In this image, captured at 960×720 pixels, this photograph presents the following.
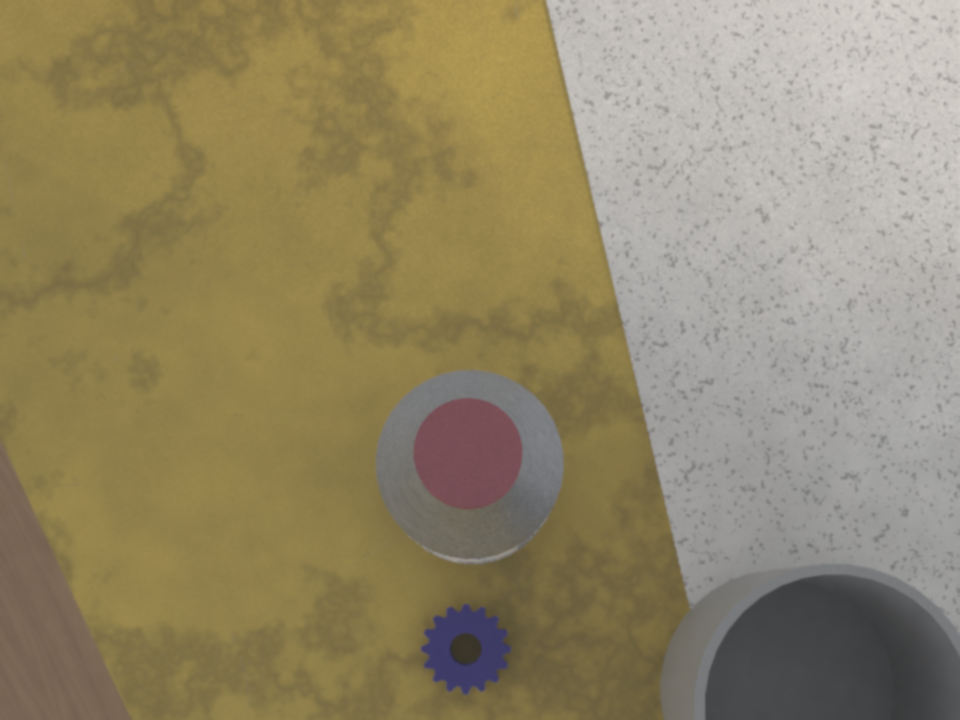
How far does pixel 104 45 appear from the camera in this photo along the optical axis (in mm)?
690

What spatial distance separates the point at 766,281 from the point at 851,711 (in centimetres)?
14.9

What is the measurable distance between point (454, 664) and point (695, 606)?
0.275 feet

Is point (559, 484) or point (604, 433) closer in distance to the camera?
point (559, 484)

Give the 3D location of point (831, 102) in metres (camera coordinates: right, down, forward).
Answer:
(0.124, -0.091, 0.685)

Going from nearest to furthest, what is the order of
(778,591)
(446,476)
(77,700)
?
(446,476) < (778,591) < (77,700)

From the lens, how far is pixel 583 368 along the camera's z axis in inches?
26.56

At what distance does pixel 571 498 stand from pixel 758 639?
0.079m

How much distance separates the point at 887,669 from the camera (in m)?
0.656

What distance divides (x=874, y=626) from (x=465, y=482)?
19.1 centimetres

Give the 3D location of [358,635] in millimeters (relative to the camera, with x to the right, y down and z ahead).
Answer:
(-41, 94, 664)

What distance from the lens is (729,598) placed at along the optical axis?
1.919ft

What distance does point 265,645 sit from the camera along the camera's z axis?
2.176 feet

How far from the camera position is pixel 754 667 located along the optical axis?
656 mm

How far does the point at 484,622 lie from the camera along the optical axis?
0.646 metres

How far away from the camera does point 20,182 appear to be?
26.92 inches

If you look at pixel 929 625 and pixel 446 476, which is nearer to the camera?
pixel 446 476

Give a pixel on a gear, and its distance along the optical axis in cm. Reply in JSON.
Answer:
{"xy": [450, 664], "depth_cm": 64.4}
